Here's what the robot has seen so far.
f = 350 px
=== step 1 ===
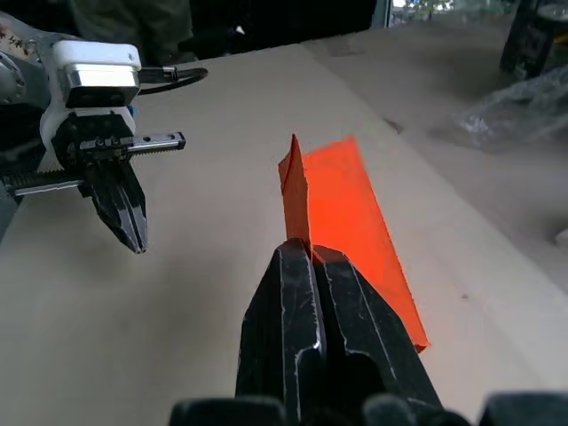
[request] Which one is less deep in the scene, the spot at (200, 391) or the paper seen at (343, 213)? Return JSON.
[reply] {"estimate": "paper seen at (343, 213)"}
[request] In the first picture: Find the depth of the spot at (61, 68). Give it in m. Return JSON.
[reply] {"estimate_m": 0.189}
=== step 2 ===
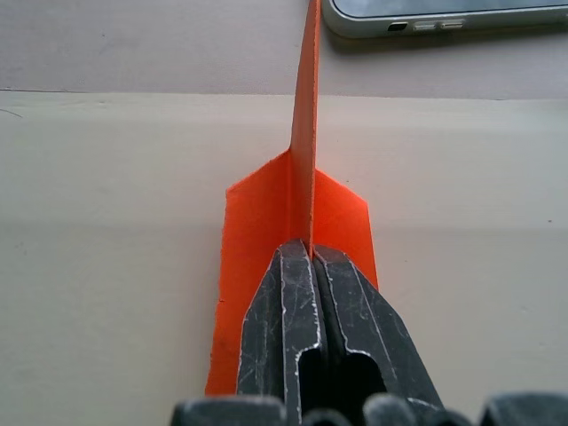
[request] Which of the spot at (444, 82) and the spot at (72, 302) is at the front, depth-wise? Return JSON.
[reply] {"estimate": "spot at (72, 302)"}
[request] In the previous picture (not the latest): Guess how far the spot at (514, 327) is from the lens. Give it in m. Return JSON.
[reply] {"estimate_m": 0.195}
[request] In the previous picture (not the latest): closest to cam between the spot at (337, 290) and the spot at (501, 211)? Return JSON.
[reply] {"estimate": "spot at (337, 290)"}
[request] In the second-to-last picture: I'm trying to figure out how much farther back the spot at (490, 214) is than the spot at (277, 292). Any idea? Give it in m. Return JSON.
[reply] {"estimate_m": 0.191}
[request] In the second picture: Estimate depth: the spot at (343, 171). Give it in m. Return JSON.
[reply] {"estimate_m": 0.137}
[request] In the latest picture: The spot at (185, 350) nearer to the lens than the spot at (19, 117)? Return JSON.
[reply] {"estimate": true}
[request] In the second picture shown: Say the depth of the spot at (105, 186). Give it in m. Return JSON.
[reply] {"estimate_m": 0.130}
